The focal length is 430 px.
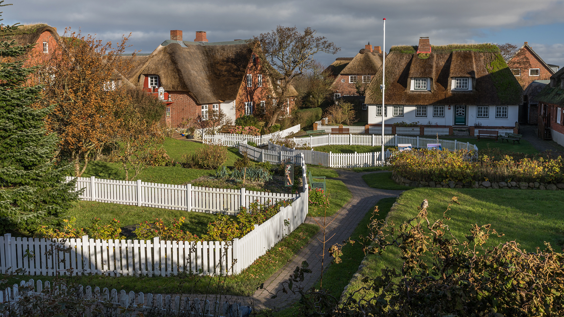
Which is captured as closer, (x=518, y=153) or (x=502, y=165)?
(x=502, y=165)

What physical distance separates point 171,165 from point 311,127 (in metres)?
26.1

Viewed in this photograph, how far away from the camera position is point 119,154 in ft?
55.9

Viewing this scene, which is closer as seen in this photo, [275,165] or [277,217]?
[277,217]

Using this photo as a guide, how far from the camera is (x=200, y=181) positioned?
687 inches

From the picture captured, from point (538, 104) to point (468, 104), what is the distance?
28.1 ft

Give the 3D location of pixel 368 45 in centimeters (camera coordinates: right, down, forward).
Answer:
(1317, -1719, 6569)

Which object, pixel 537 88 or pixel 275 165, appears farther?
pixel 537 88

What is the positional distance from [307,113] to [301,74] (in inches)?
179

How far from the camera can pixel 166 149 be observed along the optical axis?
23.8 meters

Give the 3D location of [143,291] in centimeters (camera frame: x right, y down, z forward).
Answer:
(-268, 259, 839)

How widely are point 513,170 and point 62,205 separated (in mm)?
15858

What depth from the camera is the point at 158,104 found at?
27047mm

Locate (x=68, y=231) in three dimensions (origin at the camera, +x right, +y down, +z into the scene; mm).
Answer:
(-5069, 1738, 10258)

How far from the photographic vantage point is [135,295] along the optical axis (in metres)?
7.35

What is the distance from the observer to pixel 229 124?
3553 cm

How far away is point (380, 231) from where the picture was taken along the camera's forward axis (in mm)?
5785

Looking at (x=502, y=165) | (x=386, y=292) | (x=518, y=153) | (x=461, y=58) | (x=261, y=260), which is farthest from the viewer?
(x=461, y=58)

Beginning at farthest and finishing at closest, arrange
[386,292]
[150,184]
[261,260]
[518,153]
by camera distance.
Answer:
[518,153], [150,184], [261,260], [386,292]

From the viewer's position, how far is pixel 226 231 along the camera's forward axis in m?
9.88

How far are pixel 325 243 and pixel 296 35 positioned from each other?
29881 millimetres

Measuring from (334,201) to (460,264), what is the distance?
11.5m

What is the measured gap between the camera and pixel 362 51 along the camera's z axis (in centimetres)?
6212
